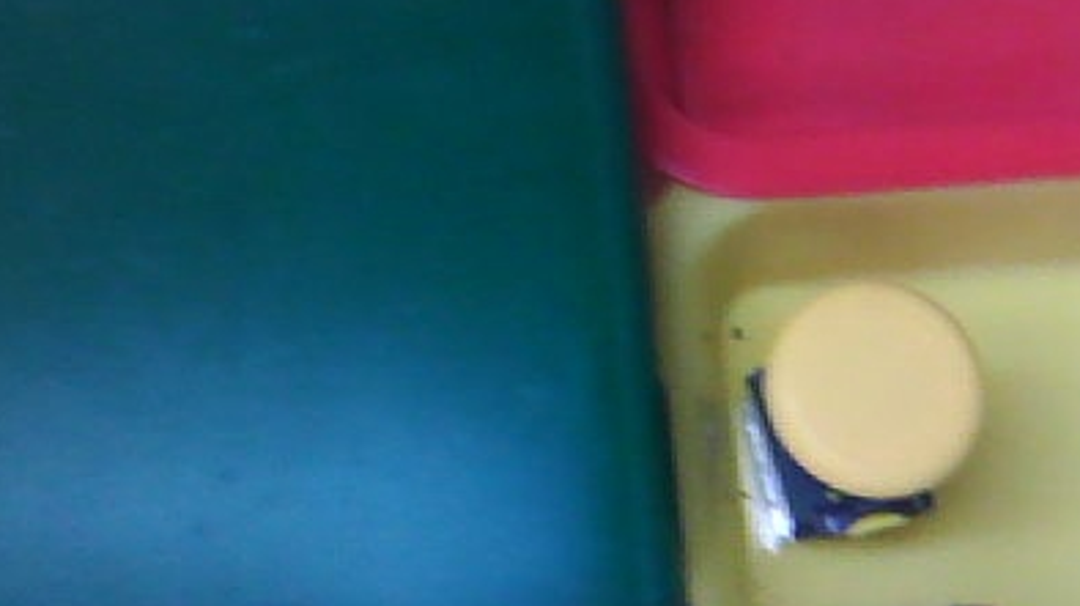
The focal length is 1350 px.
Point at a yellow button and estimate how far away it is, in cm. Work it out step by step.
Position in the image: (870, 377)
Edge pixels: (873, 283), (873, 497)
Apparent size = 497 - 283 = 214 px
Physical size: about 3.7 cm
Distance from the camera = focal length * physical size / apparent size = 1350 * 3.7 / 214 = 23.3 cm
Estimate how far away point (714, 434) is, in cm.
29.9
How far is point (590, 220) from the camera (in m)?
0.248
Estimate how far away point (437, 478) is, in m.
0.235
